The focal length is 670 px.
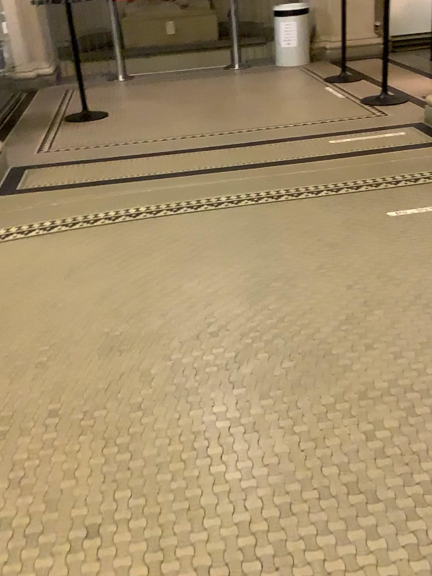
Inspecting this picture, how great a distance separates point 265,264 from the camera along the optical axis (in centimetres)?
322

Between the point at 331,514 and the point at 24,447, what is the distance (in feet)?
3.16

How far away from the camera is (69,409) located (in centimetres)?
230

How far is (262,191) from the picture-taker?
4.13 m

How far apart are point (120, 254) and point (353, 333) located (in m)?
1.39

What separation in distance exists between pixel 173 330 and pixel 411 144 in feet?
9.51

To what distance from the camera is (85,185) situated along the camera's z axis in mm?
4525

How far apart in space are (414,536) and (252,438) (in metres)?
0.56

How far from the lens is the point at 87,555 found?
1748 millimetres

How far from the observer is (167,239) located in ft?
11.8

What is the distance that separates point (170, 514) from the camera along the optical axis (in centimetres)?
185

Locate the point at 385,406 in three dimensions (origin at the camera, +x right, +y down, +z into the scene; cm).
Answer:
(55, 38, 218)

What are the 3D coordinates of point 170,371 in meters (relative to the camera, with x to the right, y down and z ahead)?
(-0.16, 0.30, 2.46)

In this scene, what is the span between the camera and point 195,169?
4.67m

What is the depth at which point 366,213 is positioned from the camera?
12.2 ft

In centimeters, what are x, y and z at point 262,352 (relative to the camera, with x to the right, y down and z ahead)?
(17, 24, 252)

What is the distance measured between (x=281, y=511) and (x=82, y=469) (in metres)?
0.61
